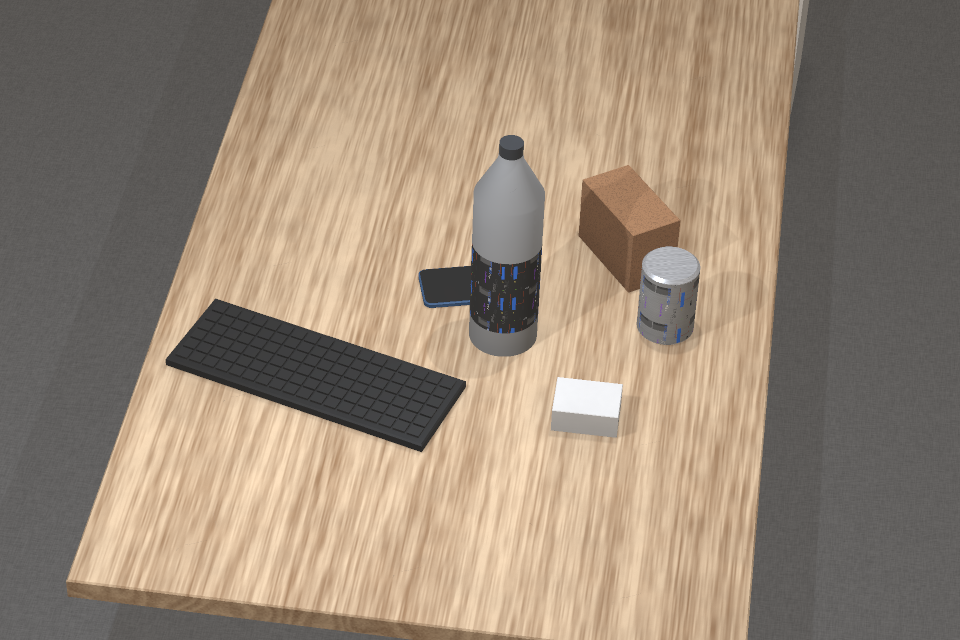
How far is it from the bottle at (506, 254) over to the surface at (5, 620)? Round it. 3 feet
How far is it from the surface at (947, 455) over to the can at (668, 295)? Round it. 3 feet
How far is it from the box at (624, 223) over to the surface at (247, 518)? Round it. 2 feet
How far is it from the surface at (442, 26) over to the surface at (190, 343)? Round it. 3 feet
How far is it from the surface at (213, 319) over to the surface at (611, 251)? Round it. 2 feet
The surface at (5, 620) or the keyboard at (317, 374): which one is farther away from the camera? The surface at (5, 620)
